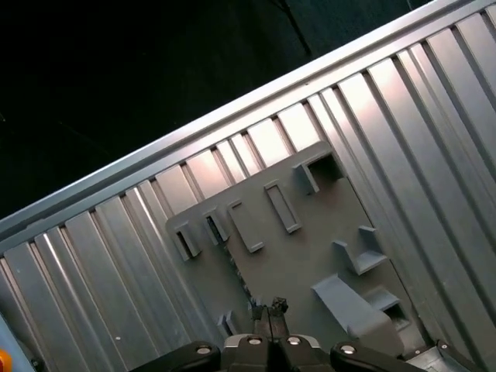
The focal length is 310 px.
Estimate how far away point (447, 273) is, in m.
0.351
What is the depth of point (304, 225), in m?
0.347
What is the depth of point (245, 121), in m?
0.359
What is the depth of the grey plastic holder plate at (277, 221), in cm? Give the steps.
Actual size: about 19.0 cm
Opposite edges: (218, 321), (378, 239)
Size in pixels = sqrt((378 - 218)^2 + (321 - 239)^2) = 180 px
Depth = focal length * actual size / size in pixels = 310 * 19.0 / 180 = 32.7 cm
